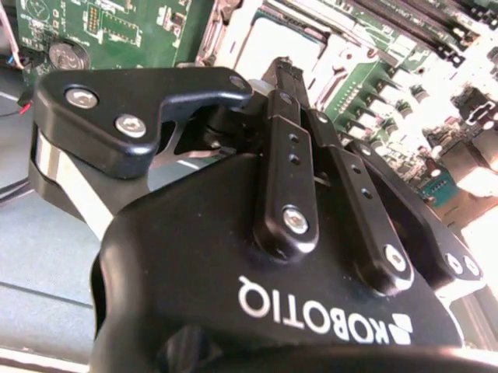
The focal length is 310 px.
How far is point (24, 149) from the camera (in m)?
0.182
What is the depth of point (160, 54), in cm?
18.3
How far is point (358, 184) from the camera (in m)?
0.086
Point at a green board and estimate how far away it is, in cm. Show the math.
Pixel: (123, 34)
Edge pixels: (19, 34), (201, 34)
Span in the image = 201 − 19 = 182 px
True span ≈ 11.0 cm
Distance from the camera = focal length × true span / span in the image = 310 × 11.0 / 182 = 18.7 cm
